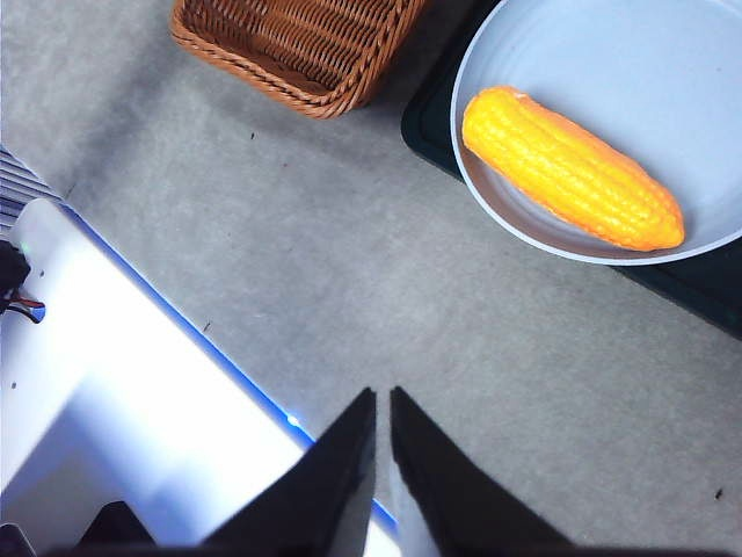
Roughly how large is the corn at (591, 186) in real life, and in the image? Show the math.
Actual size: about 13.5 cm
Endpoints: (467, 106), (680, 243)
Apparent size = sqrt((680 - 467)^2 + (243 - 106)^2) = 253 px
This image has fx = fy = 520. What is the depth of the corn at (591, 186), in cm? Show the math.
Depth = focal length * actual size / apparent size = 520 * 13.5 / 253 = 27.7 cm
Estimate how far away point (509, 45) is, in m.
0.339
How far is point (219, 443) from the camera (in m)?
0.383
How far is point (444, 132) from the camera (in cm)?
35.8
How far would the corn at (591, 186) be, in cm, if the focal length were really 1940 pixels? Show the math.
Depth = focal length * actual size / apparent size = 1940 * 13.5 / 253 = 103.5 cm
